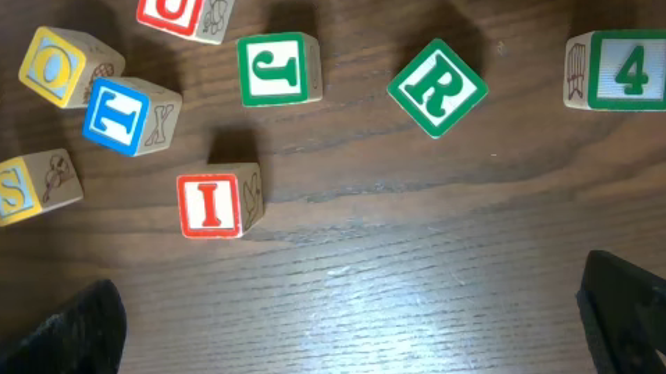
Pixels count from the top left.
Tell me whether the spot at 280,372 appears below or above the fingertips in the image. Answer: below
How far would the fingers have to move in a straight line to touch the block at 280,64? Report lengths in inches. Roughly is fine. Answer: 5
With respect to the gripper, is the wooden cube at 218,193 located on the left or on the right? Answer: left
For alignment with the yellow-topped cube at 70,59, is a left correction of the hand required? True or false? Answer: true
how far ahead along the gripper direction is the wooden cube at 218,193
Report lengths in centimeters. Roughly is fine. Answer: 10
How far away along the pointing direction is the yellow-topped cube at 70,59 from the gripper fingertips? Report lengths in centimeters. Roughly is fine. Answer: 13
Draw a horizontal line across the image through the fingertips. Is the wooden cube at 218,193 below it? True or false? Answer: false
